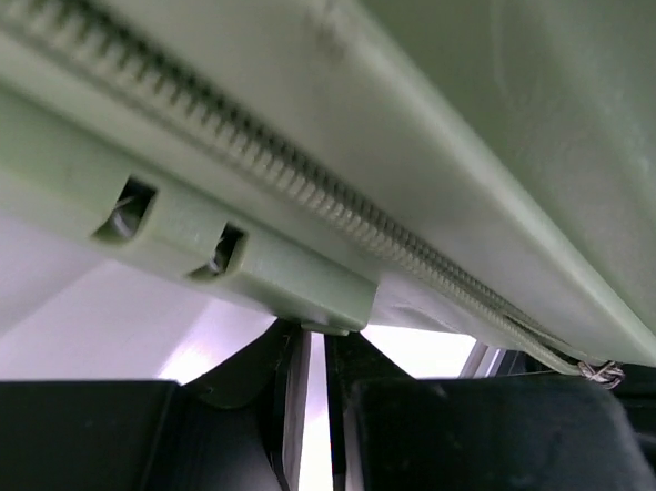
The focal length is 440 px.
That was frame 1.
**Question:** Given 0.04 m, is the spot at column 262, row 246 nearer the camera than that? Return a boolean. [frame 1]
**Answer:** False

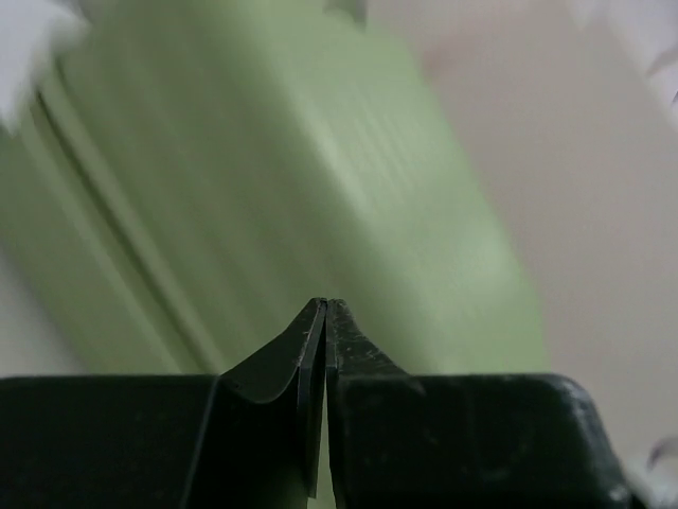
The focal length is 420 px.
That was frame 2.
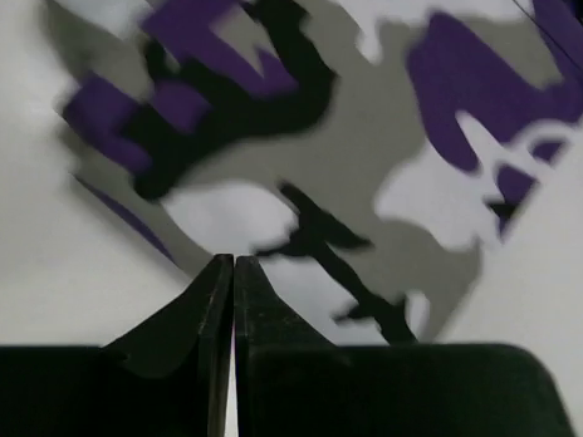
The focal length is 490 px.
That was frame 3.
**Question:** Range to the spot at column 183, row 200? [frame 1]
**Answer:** About 0.077 m.

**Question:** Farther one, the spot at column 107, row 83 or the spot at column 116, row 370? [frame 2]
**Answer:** The spot at column 116, row 370 is deeper.

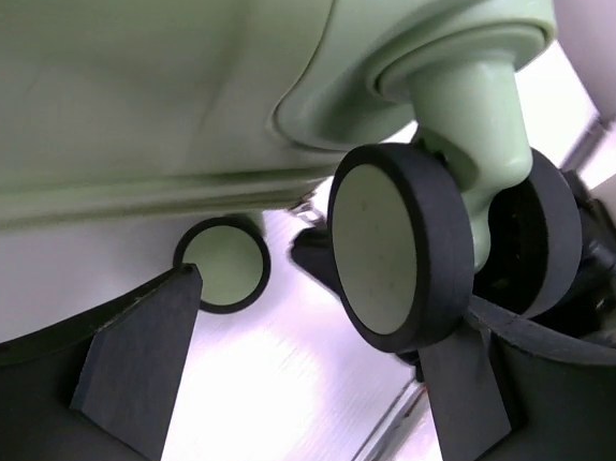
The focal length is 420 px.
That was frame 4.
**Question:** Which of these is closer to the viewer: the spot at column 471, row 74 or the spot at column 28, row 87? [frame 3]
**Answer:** I'd say the spot at column 28, row 87.

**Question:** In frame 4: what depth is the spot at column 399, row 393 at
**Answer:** Estimated at 0.329 m.

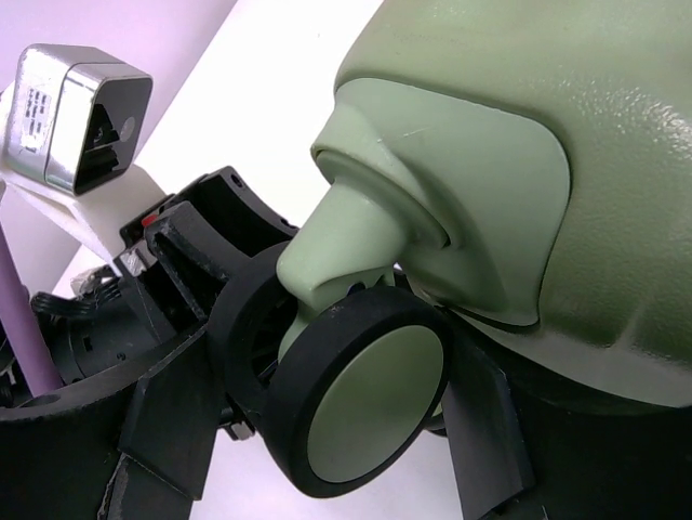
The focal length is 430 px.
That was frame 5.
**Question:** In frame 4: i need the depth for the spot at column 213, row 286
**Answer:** Approximately 0.258 m.

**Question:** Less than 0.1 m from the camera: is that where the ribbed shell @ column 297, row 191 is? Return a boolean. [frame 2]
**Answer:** False

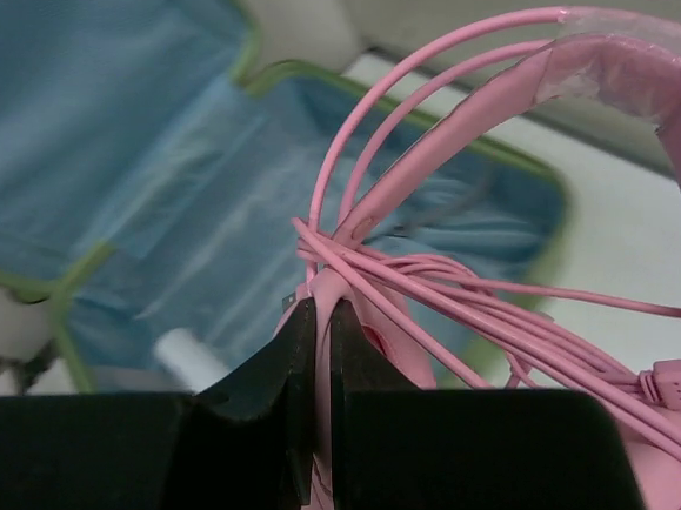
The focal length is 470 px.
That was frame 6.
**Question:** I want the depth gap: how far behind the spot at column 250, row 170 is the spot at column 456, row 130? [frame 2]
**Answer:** Close to 0.552 m.

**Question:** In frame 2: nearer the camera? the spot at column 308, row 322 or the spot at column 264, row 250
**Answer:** The spot at column 308, row 322, it seems.

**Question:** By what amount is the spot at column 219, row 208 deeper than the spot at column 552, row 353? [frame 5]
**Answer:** Something like 0.092 m.

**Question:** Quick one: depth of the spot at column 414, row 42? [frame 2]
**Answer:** It's 0.691 m away.

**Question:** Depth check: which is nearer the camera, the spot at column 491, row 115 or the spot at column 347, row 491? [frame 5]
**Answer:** the spot at column 491, row 115

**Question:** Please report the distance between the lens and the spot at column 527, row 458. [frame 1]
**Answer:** 0.029 m from the camera.

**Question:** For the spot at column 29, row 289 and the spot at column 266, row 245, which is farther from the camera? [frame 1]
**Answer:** That's the spot at column 29, row 289.

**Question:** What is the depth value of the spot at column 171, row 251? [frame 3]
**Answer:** That's 0.227 m.

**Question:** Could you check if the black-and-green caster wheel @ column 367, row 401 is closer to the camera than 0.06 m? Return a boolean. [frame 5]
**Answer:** False

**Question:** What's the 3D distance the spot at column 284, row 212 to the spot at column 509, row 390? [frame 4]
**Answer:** I'd say 0.243 m.

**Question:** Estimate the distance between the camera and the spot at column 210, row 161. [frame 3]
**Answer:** Estimated at 0.222 m.

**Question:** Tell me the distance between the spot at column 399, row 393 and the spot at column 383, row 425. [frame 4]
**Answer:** Approximately 0.027 m.

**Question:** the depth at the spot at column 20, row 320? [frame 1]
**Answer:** Maybe 0.133 m.

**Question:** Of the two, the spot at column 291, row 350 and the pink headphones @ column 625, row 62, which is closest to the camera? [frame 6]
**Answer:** The spot at column 291, row 350, it seems.

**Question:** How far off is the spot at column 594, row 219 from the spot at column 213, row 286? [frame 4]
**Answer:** It comes to 0.207 m.

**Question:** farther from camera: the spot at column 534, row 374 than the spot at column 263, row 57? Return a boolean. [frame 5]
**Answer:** False

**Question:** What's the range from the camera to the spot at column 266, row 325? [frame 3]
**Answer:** It's 0.090 m away.

